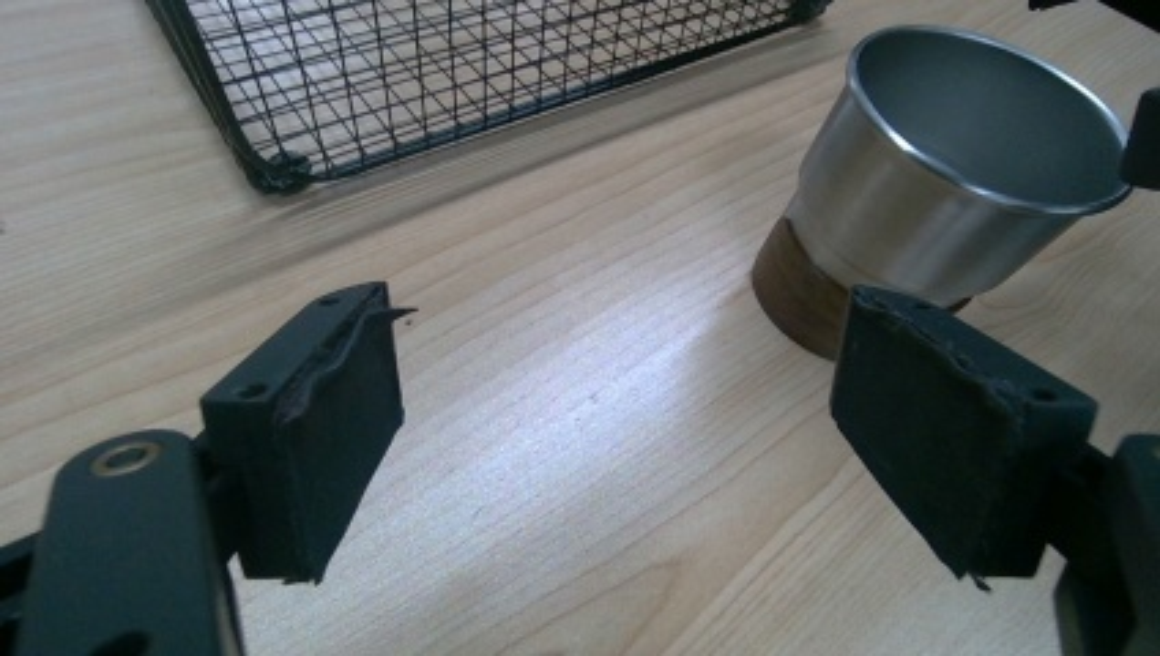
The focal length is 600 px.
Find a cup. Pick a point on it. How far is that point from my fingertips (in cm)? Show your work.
Where the fingertips would meet: pixel (606, 302), depth ≈ 10.8 cm
Cup: pixel (920, 211), depth ≈ 15.2 cm
Forward = object depth - fingertip depth = 15.2 - 10.8 = 4.4 cm
Right of the fingertips ≈ 8.3 cm
Down from the fingertips ≈ -2.5 cm
Distance = √(forward² + right² + down²) = √(4.4² + 8.3² + (-2.5)²) = 9.7 cm
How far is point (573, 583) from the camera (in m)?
0.159
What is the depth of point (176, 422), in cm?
16.8
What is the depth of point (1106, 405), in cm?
21.5
